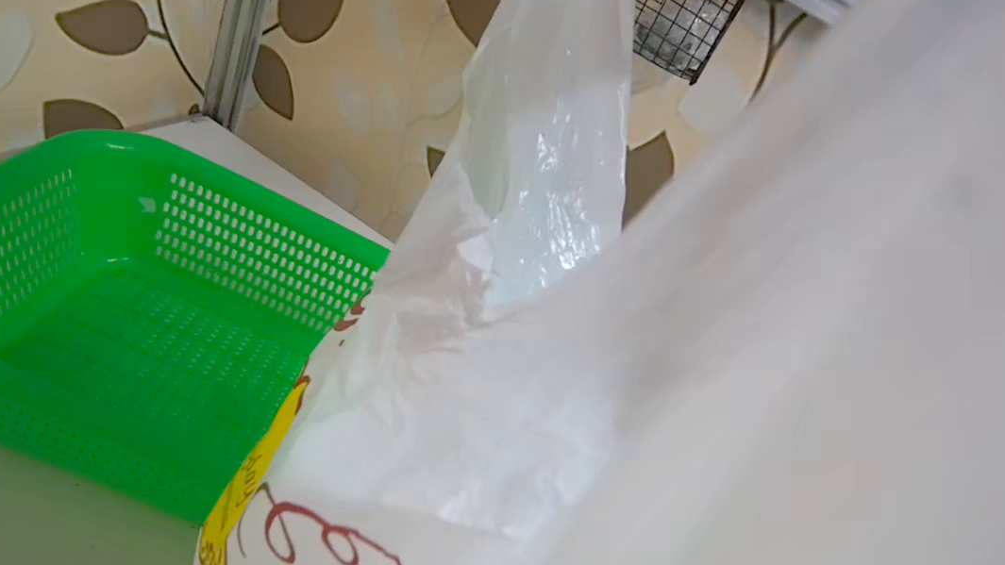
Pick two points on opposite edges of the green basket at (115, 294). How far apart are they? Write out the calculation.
Real span ≈ 24.5 cm
Opposite edges: (22, 450), (173, 144)
Span in pixels = √((173 − 22)² + (450 − 144)²) = 341 px
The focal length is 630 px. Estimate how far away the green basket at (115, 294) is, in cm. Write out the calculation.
Distance = focal length × real span ÷ span in pixels = 630 × 24.5 ÷ 341 = 45.3 cm
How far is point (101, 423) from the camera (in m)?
0.327
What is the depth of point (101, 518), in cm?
37.0
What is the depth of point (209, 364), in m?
0.483
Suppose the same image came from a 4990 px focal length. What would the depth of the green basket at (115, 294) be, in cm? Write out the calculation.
Distance = focal length × real span ÷ span in pixels = 4990 × 24.5 ÷ 341 = 358.5 cm
